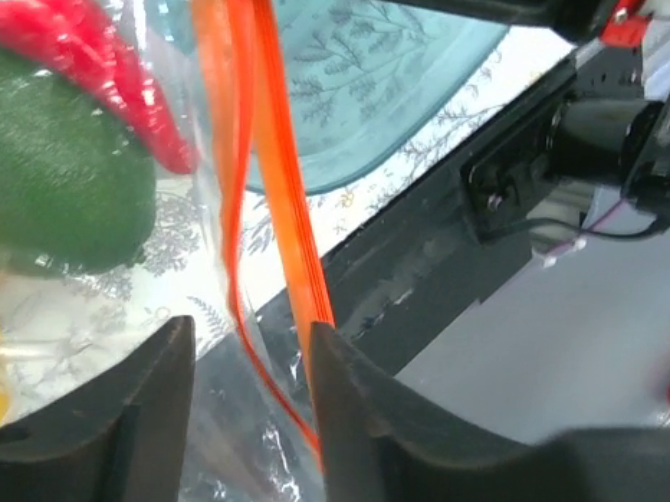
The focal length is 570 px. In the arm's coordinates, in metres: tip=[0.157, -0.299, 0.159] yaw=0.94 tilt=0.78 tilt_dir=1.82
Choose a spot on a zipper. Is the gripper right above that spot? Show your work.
Zipper: pixel (275, 157)
Spot straight below the gripper: (92, 225)
Gap right in the picture ≈ 0.013 m
Gap up in the picture ≈ 0.044 m
Picture right, in the arm's axes = (cos(yaw), sin(yaw)) = (cos(0.94), sin(0.94)) = (0.590, 0.808)
Picture up, in the arm's axes = (-sin(yaw), cos(yaw)) = (-0.808, 0.590)
Move = gap right × picture right + gap up × picture up = 0.013 × (0.590, 0.808) + 0.044 × (-0.808, 0.590) = (-0.028, 0.036) m
Target = tip + move = (0.157, -0.299) + (-0.028, 0.036) = (0.129, -0.263) m
Length of the move = √((-0.028)² + 0.036²) = 0.046 m
Lined up (within 0.02 m)? 0.046 ≥ 0.02, so no
